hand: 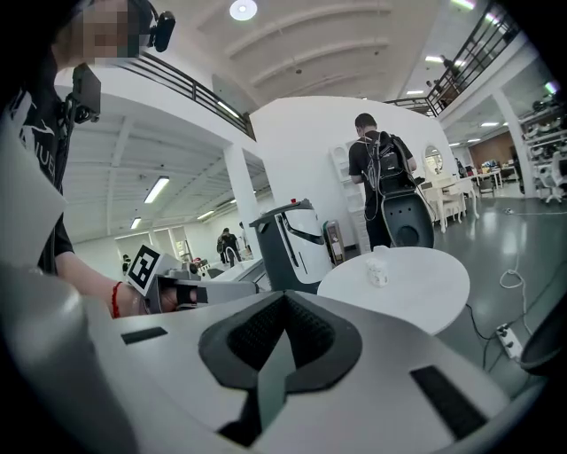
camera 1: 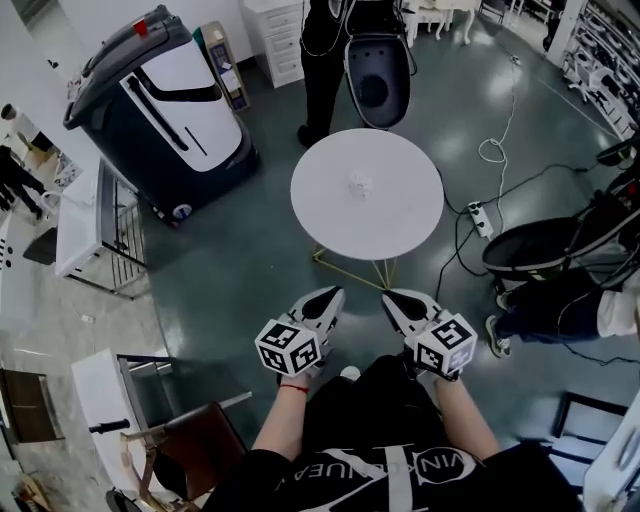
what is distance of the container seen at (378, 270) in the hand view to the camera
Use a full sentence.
From the lens, the container seen at (378, 270) in the hand view is about 0.34 m away.

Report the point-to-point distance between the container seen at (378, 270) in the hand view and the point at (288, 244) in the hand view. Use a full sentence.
The container seen at (378, 270) in the hand view and the point at (288, 244) in the hand view are 1.04 m apart.

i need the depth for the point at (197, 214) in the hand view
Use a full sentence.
Looking through the camera, the point at (197, 214) in the hand view is about 5.18 m away.

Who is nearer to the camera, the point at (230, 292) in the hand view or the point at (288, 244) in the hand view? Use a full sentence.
Of the point at (230, 292) in the hand view and the point at (288, 244) in the hand view, the shallower in depth is the point at (230, 292) in the hand view.

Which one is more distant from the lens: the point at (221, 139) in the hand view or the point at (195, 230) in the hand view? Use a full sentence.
Checking the point at (221, 139) in the hand view against the point at (195, 230) in the hand view, the farther from the camera turns out to be the point at (195, 230) in the hand view.

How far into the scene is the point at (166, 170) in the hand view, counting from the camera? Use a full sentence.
Relative to the camera, the point at (166, 170) in the hand view sits at a depth of 2.08 m.

